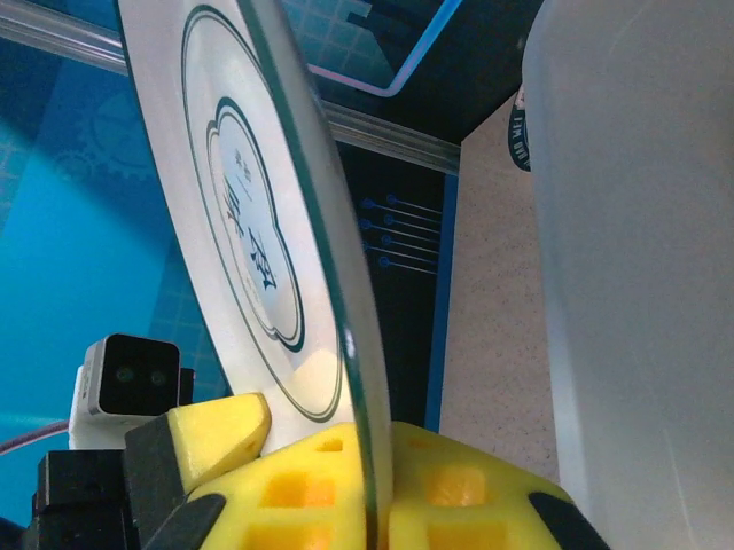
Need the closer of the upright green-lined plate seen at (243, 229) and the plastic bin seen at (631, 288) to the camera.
upright green-lined plate
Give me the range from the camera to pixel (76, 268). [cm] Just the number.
57.5
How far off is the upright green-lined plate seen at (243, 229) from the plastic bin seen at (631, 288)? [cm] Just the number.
19.1
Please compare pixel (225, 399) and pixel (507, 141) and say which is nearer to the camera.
pixel (225, 399)
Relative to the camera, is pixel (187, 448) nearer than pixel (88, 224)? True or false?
True
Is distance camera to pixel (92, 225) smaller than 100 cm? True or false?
True
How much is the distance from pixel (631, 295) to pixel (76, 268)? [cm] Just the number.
62.0
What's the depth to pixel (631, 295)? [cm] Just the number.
22.1
